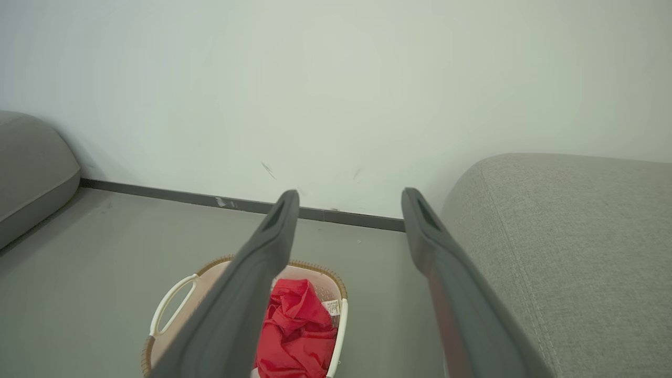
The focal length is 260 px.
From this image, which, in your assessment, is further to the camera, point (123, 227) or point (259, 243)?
point (123, 227)

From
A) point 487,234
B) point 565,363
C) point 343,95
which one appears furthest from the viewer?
point 343,95

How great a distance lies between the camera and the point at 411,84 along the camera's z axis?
1.648ft

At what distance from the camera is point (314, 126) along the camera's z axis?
609 mm

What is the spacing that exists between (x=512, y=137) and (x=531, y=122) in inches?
1.63

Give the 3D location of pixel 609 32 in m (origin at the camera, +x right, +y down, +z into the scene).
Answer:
(0.421, -0.238, 0.378)

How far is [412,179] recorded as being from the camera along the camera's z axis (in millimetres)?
630

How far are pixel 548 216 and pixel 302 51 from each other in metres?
0.488

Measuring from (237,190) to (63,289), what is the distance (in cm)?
49.3

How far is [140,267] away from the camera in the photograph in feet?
2.201

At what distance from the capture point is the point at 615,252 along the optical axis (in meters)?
0.228

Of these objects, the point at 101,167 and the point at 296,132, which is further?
the point at 101,167

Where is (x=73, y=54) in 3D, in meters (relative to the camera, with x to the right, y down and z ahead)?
(-0.703, -0.351, 0.649)

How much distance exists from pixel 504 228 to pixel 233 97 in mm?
602

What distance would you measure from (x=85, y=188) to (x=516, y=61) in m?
1.424

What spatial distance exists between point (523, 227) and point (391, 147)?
346 mm

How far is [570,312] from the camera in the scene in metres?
0.204

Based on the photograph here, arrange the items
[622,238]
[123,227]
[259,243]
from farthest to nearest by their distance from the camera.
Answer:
1. [123,227]
2. [622,238]
3. [259,243]

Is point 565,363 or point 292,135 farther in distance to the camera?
point 292,135

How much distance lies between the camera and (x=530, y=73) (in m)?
0.441

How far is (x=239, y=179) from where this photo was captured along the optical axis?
2.533 feet

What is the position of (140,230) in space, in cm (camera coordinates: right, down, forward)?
(-60.8, 13.6, 78.7)

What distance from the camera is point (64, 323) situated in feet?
1.794
